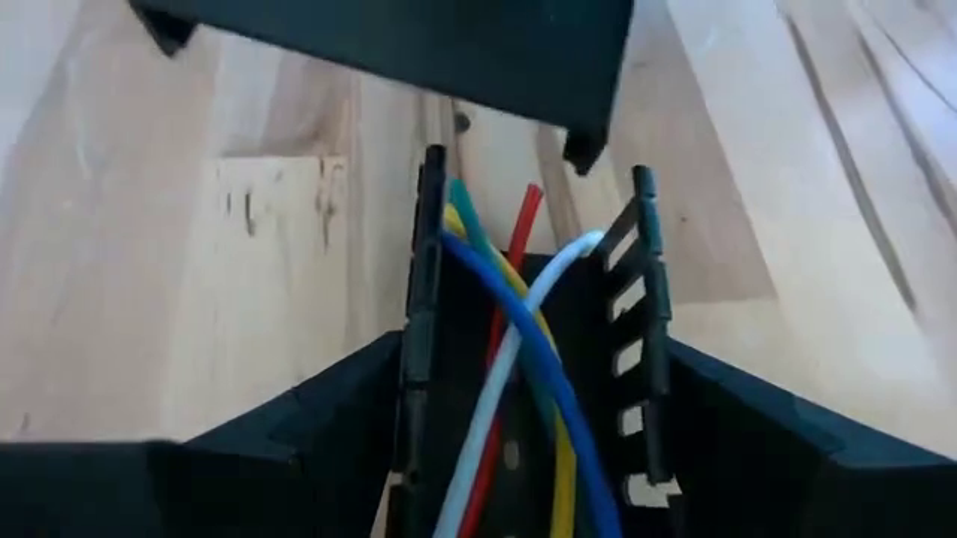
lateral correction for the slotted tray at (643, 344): Right
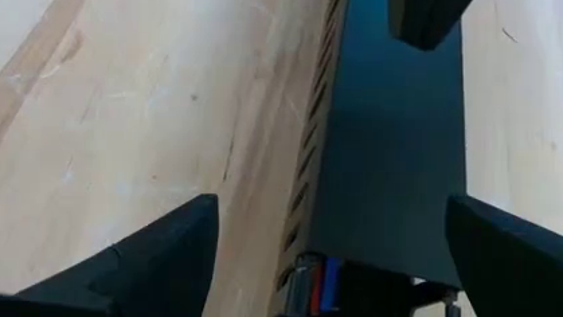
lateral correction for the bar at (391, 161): Right
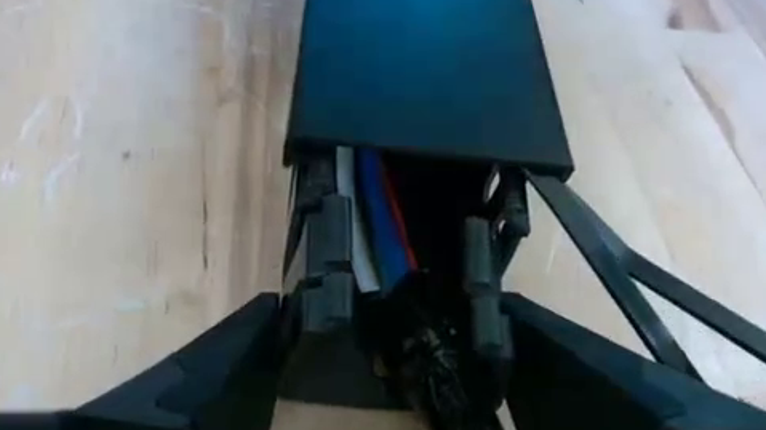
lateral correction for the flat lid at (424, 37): Right
